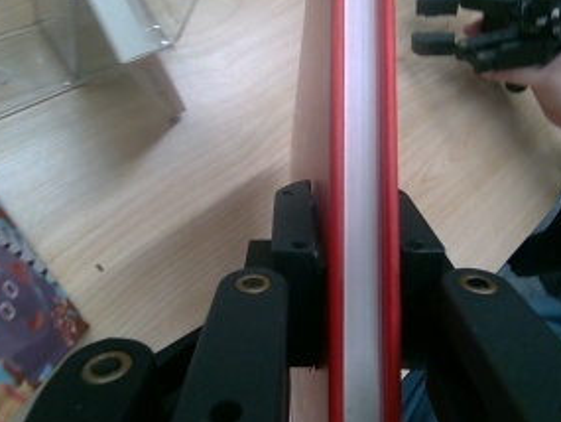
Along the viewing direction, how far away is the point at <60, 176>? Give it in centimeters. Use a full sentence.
The range from the camera to the point at <60, 176> is 28.5 centimeters.

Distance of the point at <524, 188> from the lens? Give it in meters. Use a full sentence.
The point at <524, 188> has a depth from the camera of 0.474 meters.

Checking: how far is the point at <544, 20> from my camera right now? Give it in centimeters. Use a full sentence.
Seen from the camera, the point at <544, 20> lies at a depth of 36.0 centimeters.

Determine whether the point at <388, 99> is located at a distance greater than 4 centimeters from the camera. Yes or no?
Yes.

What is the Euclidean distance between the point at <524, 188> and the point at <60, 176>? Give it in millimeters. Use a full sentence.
The distance from the point at <524, 188> to the point at <60, 176> is 462 millimeters.

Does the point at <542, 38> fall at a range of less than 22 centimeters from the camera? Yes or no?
No.

